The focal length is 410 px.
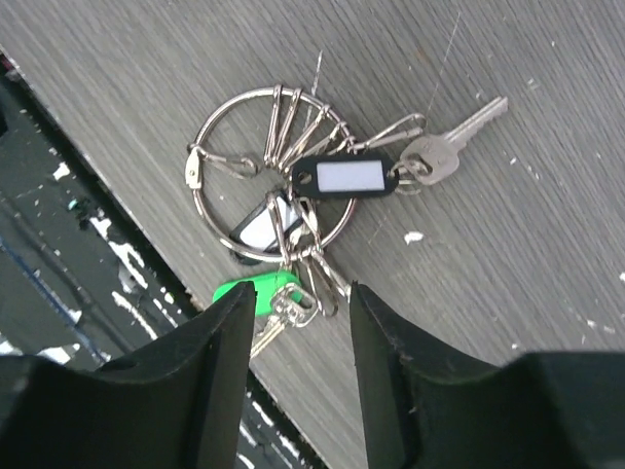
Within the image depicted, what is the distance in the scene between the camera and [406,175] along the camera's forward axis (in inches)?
7.65

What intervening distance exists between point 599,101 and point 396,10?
0.10m

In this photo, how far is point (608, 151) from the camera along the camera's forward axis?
0.18 meters

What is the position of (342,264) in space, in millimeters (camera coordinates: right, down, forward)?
(16, 16, 208)

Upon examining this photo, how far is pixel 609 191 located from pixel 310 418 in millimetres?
192

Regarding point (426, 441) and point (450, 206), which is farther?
point (450, 206)

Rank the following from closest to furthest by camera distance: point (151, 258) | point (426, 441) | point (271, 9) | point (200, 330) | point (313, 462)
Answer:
point (426, 441) < point (200, 330) < point (271, 9) < point (151, 258) < point (313, 462)

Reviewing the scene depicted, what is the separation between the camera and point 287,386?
22.7 cm

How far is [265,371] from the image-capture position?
22.6 centimetres

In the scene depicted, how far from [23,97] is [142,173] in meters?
0.07

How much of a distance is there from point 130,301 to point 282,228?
9.9 cm

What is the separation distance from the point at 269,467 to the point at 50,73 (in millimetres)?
249

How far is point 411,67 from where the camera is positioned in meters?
0.18

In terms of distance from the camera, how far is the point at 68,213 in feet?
0.70

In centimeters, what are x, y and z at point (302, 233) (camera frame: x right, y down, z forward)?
(-0.5, 0.0, 20.6)

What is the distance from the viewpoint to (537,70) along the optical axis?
17.9 cm

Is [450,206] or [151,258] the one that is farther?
[151,258]

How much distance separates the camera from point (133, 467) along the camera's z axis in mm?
52

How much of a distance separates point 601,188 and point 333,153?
12.6 centimetres

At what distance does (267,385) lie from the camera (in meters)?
0.23

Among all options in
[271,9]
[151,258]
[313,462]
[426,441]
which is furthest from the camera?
[313,462]

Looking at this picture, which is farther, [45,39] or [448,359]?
[45,39]

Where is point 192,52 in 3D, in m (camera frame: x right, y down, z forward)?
(-0.057, -0.086, 0.191)
